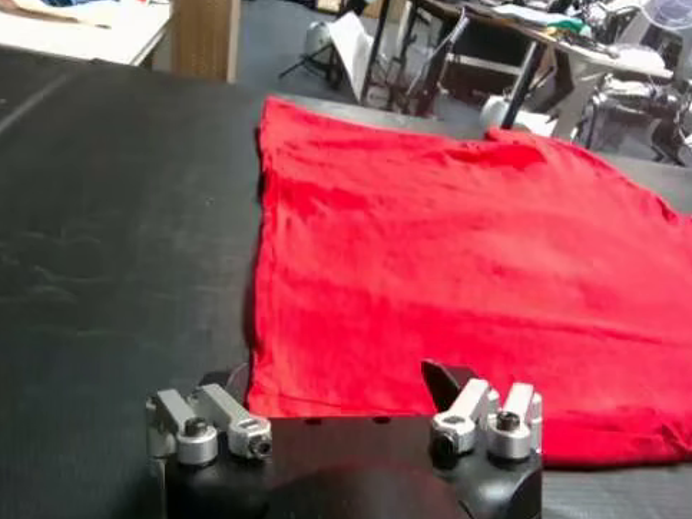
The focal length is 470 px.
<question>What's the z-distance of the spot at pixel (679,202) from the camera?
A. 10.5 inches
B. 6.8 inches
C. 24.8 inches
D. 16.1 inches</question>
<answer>C</answer>
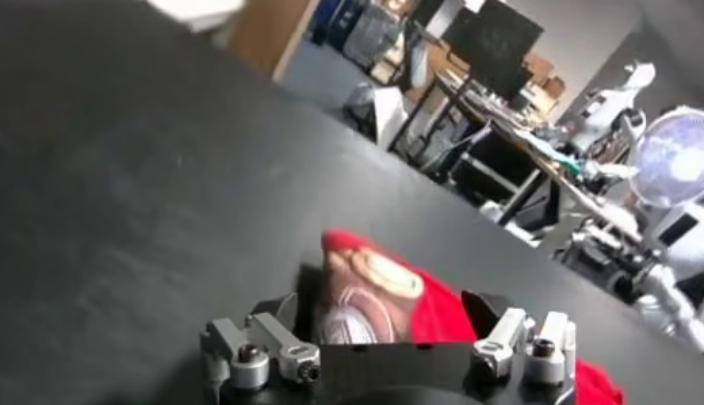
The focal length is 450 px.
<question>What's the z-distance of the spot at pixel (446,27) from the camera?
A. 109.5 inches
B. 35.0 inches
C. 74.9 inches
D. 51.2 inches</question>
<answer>A</answer>
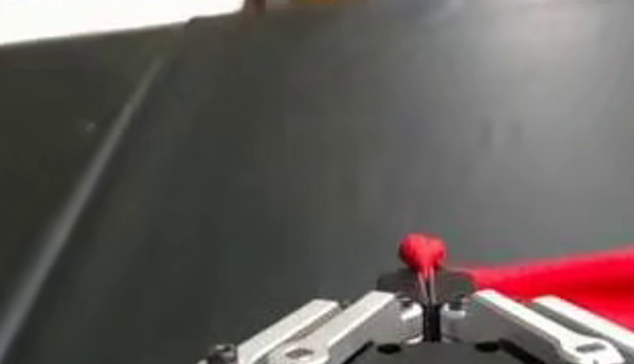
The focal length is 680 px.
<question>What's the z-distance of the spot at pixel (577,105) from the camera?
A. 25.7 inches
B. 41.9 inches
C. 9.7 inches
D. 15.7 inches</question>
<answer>D</answer>
